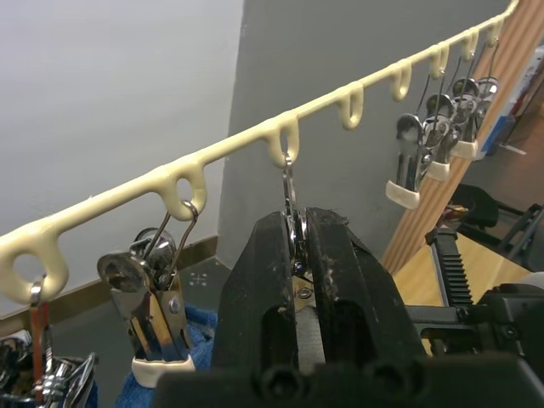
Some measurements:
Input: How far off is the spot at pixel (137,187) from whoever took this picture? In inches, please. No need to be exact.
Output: 4 inches.
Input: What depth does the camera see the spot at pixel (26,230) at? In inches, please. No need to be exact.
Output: 3 inches.
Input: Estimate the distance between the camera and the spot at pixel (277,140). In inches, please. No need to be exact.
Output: 4 inches.
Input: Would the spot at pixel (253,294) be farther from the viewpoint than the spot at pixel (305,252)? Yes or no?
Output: No.
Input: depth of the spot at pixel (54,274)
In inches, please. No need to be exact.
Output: 3 inches.
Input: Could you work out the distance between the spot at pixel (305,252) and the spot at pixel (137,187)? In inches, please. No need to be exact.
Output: 2 inches.
